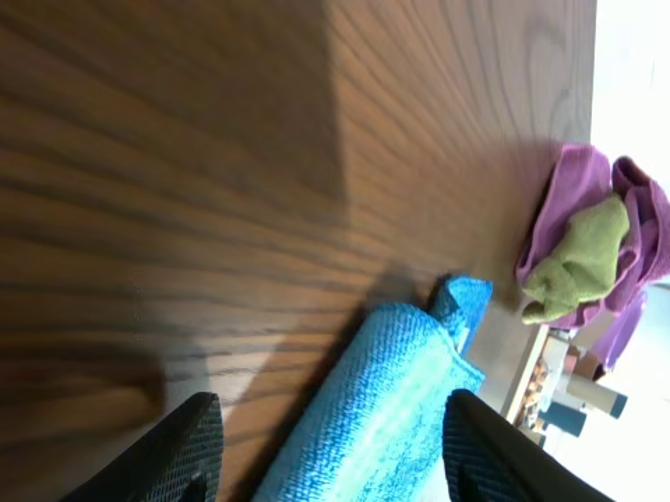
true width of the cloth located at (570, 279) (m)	0.06
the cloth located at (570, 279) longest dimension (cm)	14
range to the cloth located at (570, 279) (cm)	40
